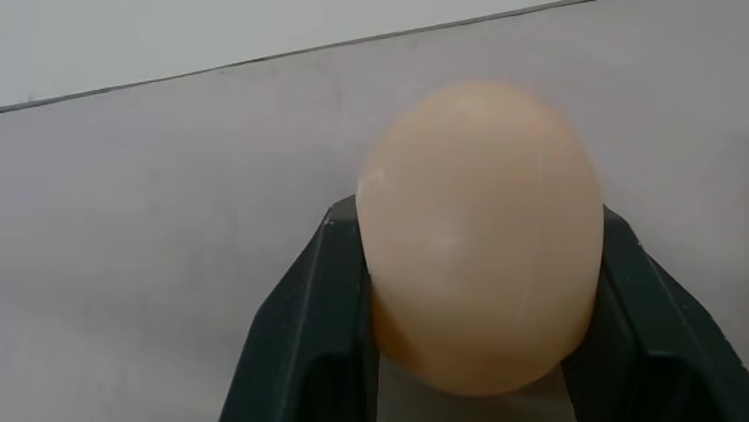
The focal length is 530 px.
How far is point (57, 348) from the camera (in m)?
0.09
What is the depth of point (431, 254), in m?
0.07
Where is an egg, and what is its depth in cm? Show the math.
Pixel: (479, 203)
Opposite edges: (363, 238), (602, 238)
Span in pixels = 602 − 363 = 239 px
Actual span ≈ 3.1 cm
Distance from the camera = focal length × actual span / span in pixels = 530 × 3.1 / 239 = 6.9 cm
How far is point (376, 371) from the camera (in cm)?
7.0
